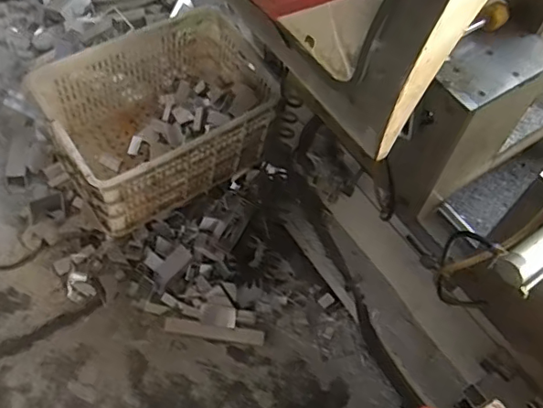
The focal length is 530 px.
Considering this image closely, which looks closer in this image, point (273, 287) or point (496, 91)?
point (496, 91)

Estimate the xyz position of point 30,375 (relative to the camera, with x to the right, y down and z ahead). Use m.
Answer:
(-0.600, 0.427, 1.309)

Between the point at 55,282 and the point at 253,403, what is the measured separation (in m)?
0.620

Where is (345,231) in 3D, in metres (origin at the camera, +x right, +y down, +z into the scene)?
(0.188, 0.071, 1.341)

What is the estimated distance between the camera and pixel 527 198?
2.497ft

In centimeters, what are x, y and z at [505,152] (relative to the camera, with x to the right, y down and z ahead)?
(46.4, -10.2, 103.9)

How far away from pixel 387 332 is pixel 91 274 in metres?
0.792

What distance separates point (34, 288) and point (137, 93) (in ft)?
1.940

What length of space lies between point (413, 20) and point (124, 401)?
1146 millimetres

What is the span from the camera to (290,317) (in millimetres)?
1415

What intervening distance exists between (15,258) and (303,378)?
33.43 inches

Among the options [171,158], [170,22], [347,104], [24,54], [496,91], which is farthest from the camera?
[24,54]

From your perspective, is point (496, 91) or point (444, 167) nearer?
point (496, 91)

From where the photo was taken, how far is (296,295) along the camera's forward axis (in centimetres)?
142.3

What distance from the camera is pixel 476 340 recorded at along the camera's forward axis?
121.4 centimetres

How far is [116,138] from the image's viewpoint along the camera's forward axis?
4.448 feet

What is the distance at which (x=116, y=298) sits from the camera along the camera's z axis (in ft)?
4.636

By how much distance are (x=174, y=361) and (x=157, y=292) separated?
7.21 inches

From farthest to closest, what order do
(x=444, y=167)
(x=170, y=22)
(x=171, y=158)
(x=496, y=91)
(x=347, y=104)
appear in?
(x=170, y=22) → (x=171, y=158) → (x=444, y=167) → (x=496, y=91) → (x=347, y=104)

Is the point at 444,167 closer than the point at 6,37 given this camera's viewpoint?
Yes

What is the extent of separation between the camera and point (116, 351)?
1.357m

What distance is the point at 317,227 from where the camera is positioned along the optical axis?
4.570ft

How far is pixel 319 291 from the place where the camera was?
1409 mm
